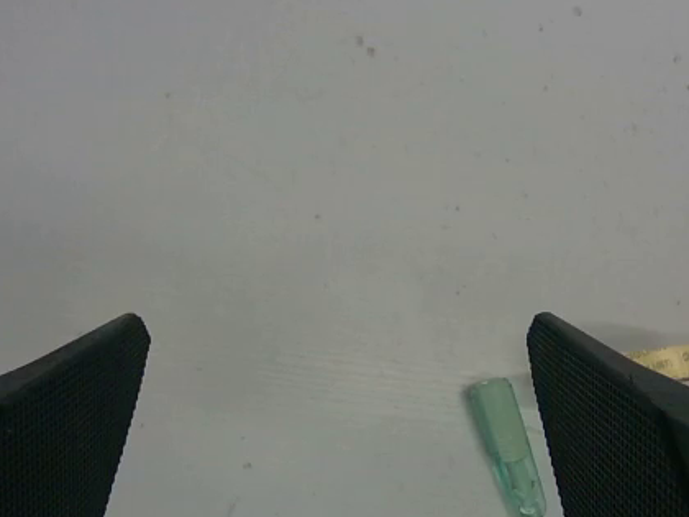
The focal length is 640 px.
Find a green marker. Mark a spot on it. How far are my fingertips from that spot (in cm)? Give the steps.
Where the fingertips would meet: at (329, 357), depth ≈ 14.8 cm
Green marker: at (507, 448), depth ≈ 37.5 cm
Forward = object depth - fingertip depth = 37.5 - 14.8 = 22.7 cm
Right of the fingertips ≈ 9.2 cm
Down from the fingertips ≈ 9.2 cm
Distance = sqrt(forward^2 + right^2 + down^2) = sqrt(22.7^2 + 9.2^2 + 9.2^2) = 26.2 cm
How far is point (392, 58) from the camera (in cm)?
45.5
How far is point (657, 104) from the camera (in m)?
0.49
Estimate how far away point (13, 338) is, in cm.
34.9
